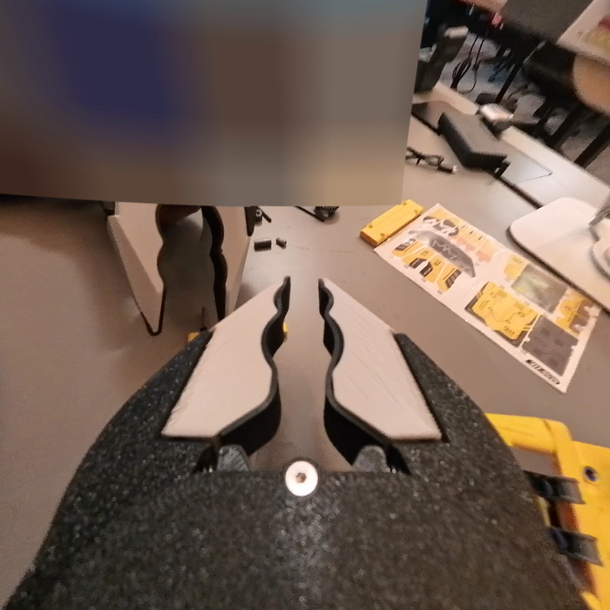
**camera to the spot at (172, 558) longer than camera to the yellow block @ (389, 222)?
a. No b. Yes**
a

